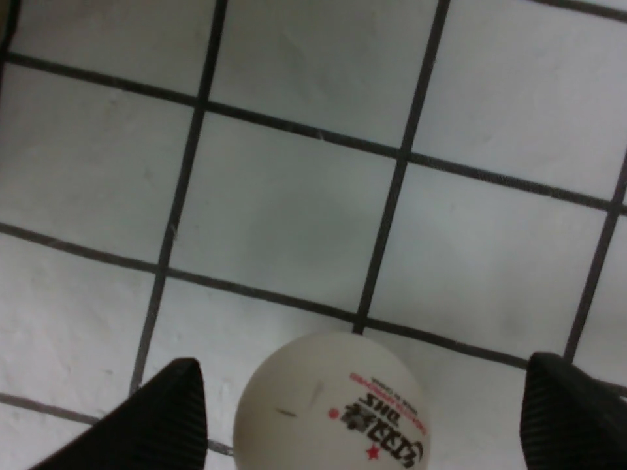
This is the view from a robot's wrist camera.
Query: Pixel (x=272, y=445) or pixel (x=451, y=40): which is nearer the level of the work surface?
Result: pixel (x=451, y=40)
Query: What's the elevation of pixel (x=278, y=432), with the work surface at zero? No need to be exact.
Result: approximately 36 mm
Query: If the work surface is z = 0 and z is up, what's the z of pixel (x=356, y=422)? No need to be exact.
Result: approximately 36 mm
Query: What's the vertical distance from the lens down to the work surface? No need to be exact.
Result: approximately 146 mm
